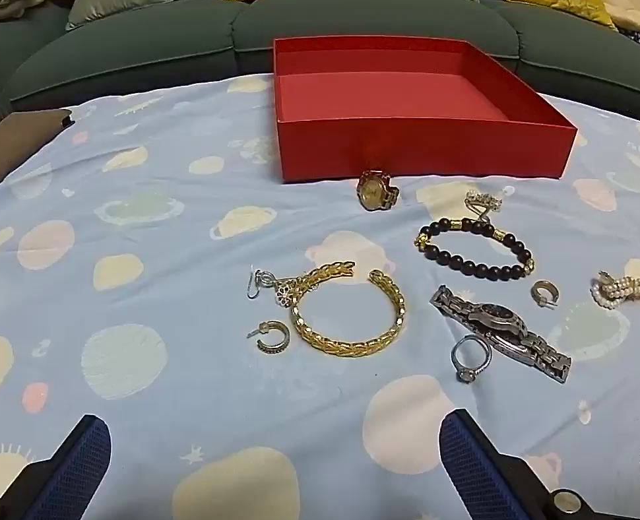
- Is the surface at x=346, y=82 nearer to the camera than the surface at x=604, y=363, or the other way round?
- Closer: the surface at x=604, y=363
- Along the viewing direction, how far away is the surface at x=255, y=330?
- That's 8.1 inches.
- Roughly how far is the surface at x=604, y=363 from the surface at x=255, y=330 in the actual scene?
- The distance is about 7.7 inches.
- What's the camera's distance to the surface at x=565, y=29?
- The camera is 33.7 inches from the surface at x=565, y=29.
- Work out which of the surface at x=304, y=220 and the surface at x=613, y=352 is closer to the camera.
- That's the surface at x=613, y=352.
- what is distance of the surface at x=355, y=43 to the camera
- Estimated at 17.2 inches.
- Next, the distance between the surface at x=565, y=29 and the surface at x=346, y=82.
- 35.7 inches
